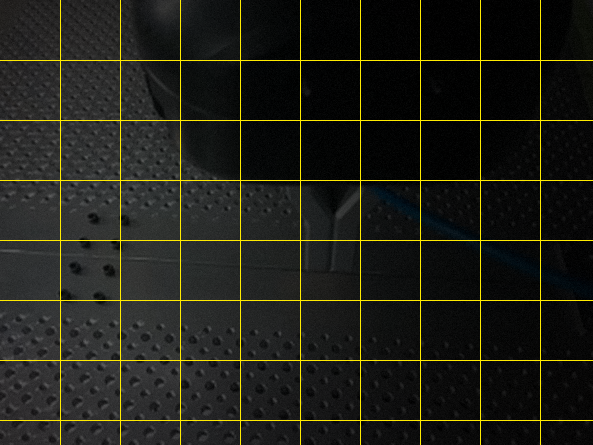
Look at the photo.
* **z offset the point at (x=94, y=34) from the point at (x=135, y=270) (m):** 0.250
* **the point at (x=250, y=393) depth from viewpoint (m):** 0.461
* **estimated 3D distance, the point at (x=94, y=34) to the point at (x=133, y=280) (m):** 0.412
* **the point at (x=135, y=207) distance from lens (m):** 0.586
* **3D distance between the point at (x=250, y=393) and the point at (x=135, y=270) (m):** 0.161
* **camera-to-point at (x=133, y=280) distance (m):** 0.529
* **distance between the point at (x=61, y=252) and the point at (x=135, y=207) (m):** 0.082
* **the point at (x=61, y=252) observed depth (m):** 0.546
